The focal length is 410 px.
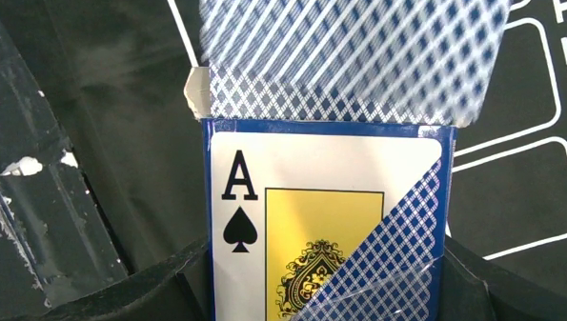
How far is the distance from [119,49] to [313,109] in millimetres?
219

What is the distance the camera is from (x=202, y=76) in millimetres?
110

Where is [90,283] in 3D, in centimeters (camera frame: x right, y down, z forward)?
(-14.2, 9.1, 31.8)

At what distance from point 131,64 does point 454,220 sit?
0.785 ft

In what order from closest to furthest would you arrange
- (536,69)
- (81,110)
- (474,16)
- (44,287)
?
1. (474,16)
2. (536,69)
3. (81,110)
4. (44,287)

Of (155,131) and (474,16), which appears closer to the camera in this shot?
(474,16)

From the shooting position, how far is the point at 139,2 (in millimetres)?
277

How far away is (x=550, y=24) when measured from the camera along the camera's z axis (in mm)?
245

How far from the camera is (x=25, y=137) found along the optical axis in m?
0.305

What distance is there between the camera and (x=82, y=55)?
0.288m

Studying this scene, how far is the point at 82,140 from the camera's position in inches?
11.80

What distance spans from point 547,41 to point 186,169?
0.822 feet

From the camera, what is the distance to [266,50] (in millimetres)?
106

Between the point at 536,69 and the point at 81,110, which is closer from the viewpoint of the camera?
the point at 536,69

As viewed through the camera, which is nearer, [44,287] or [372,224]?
[372,224]

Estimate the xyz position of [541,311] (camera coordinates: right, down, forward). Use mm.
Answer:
(43, 25, 63)

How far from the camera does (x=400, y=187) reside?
104mm

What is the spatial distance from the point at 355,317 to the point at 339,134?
0.165 ft

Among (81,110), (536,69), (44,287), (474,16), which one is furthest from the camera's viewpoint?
(44,287)

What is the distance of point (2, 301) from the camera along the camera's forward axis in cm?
32.5

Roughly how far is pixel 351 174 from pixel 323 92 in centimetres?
2.2

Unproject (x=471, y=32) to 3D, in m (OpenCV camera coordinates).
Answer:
(0.046, -0.031, 0.098)

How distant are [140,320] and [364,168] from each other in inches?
2.39
